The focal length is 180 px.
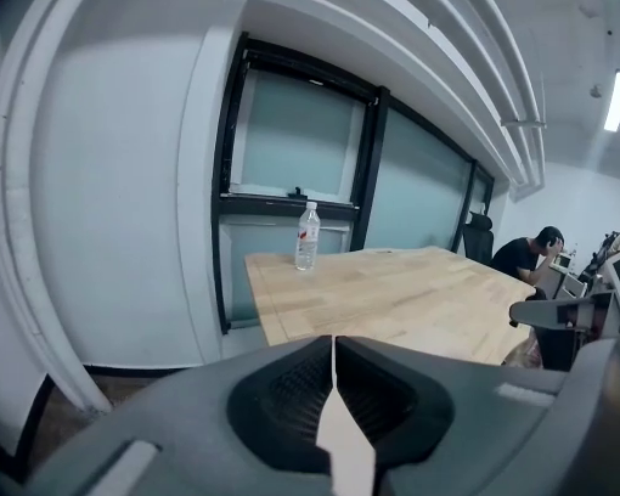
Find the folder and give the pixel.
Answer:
[348,456]

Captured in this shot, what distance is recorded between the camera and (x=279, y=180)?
1.04 m

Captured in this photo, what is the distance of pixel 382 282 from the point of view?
59.3 cm

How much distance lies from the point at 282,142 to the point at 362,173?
1.832 ft

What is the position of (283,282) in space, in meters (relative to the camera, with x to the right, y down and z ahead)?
(-0.078, 0.101, 0.536)

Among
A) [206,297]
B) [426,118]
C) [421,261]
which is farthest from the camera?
[426,118]

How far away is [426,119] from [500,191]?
218.1 centimetres

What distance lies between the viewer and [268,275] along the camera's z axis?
0.57 metres

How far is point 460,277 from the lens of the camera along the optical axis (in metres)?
0.69

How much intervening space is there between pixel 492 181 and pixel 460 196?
1.20m

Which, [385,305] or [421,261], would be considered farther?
[421,261]

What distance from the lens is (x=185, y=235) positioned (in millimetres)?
631

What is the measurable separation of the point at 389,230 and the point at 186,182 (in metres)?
1.44

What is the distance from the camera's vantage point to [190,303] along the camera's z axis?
0.72 metres

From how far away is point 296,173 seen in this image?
1.06 metres

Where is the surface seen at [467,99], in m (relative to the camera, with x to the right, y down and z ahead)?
(1.226, -1.232, 0.909)

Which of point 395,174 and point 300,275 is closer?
point 300,275

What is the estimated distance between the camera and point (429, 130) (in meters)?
1.28
